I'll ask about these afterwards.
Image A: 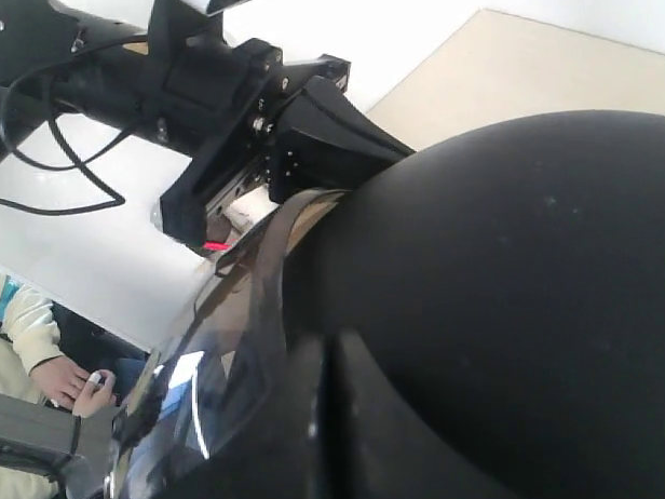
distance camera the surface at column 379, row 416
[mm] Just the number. 82
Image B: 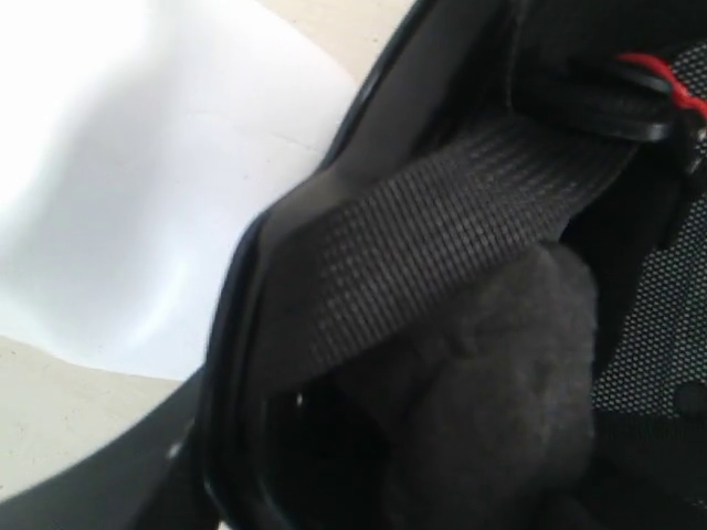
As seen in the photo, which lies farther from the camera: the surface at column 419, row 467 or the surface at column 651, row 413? surface at column 651, row 413
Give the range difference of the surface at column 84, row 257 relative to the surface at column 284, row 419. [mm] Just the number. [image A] 689
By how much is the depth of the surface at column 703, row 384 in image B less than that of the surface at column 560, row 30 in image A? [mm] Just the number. 602
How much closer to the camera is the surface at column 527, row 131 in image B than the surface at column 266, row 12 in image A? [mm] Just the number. 741
